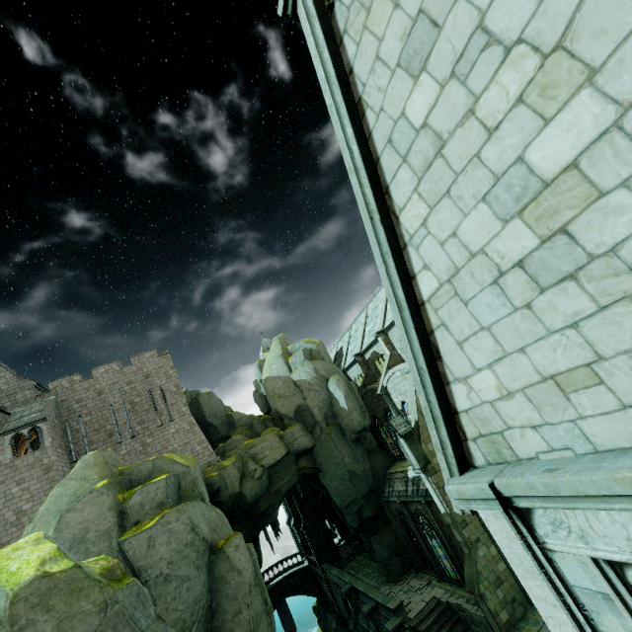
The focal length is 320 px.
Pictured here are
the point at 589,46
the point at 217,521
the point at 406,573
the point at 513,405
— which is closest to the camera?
the point at 589,46

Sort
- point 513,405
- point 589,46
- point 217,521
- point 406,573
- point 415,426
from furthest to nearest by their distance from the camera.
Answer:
point 406,573 > point 415,426 > point 217,521 > point 513,405 > point 589,46

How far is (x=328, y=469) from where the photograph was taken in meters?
28.5

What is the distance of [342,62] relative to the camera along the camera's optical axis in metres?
3.83

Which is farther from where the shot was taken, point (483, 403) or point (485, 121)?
point (483, 403)

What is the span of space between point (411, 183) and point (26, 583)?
1280 centimetres

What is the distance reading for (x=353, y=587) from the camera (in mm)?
28219

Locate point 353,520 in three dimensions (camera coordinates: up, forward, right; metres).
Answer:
(-18.72, 28.88, 3.38)

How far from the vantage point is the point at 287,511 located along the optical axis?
155 ft

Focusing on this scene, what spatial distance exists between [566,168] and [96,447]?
33.3 m

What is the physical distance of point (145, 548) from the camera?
14273 mm

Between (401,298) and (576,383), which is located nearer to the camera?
(576,383)

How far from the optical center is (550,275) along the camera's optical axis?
2.61m

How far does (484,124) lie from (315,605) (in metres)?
56.3

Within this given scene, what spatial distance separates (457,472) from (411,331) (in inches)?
74.0

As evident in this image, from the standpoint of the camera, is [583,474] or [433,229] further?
[433,229]

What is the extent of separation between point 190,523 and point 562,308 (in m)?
18.3

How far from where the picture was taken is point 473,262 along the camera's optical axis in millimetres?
3170

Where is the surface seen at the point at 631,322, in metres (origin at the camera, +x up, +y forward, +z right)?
(-0.05, 2.25, 2.25)

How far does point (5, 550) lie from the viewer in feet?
31.1

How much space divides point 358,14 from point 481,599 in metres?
25.8

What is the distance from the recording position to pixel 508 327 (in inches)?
120

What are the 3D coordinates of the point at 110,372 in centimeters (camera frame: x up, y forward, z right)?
(-524, 2914, -1899)
